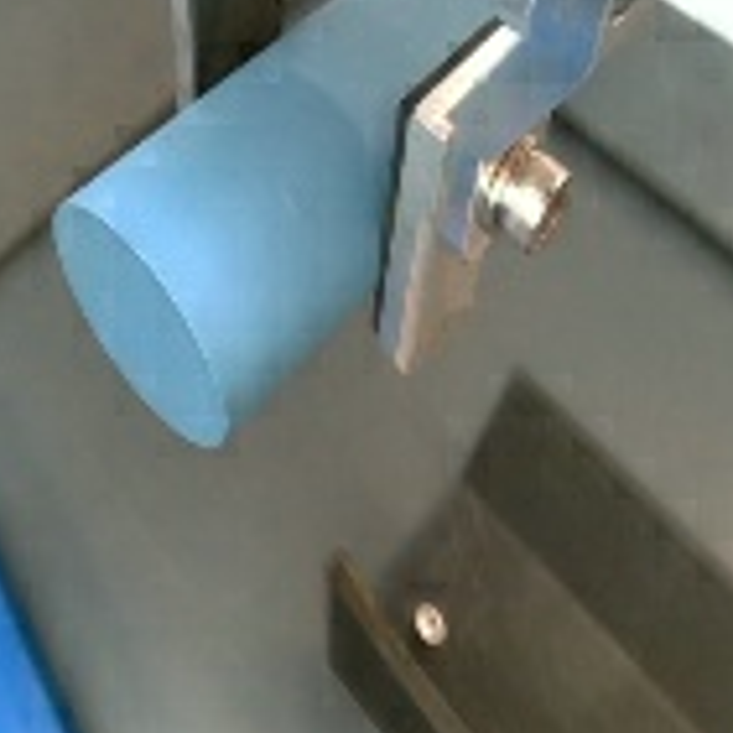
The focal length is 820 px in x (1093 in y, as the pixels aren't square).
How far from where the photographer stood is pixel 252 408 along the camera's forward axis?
0.125 m

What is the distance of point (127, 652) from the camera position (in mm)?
303

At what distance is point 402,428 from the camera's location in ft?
1.141

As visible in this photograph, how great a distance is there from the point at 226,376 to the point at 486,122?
0.149 feet

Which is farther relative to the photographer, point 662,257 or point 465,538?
point 662,257

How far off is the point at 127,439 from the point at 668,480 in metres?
0.223

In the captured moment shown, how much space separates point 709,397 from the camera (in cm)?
36.0

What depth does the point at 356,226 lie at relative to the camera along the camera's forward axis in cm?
13.3

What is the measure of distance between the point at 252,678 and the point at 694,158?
0.259 m

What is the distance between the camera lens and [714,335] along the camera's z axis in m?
0.373

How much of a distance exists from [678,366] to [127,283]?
0.297 metres

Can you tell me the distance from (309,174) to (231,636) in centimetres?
21.1

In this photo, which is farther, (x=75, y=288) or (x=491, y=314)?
(x=491, y=314)

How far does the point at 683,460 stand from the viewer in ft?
1.142

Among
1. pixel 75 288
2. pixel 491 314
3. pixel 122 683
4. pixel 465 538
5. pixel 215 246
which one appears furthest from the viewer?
pixel 491 314

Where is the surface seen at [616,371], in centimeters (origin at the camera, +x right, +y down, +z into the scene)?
(10.5, 0.2, 36.4)

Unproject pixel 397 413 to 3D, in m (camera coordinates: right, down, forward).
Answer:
(0.012, 0.015, 0.350)

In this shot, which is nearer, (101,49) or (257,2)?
(257,2)

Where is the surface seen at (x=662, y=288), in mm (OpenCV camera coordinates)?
(131, -26, 382)

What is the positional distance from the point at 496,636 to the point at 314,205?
0.210 metres

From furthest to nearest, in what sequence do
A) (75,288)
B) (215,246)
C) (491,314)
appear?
1. (491,314)
2. (75,288)
3. (215,246)

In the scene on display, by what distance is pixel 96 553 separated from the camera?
0.318 m

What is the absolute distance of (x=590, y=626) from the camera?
1.019 feet
